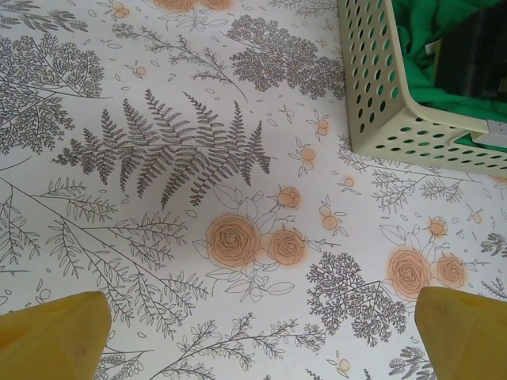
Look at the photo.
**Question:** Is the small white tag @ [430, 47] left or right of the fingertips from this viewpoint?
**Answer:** Right.

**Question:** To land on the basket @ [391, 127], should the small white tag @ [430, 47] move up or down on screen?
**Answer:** Down.

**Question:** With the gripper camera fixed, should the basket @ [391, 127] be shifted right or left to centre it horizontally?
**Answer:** Left.

